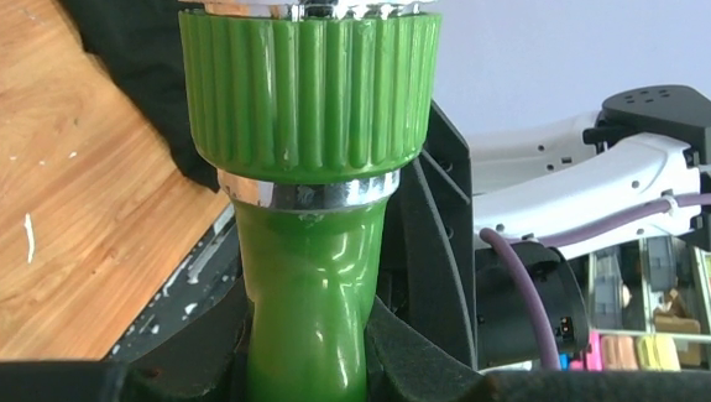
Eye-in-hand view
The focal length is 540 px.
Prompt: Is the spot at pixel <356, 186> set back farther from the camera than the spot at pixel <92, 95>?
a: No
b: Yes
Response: a

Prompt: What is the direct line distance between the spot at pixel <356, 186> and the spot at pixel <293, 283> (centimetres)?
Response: 1.8 cm

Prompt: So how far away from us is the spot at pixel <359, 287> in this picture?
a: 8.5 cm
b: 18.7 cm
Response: a

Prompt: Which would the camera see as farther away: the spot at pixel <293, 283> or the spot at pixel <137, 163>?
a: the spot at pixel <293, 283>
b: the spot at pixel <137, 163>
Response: b

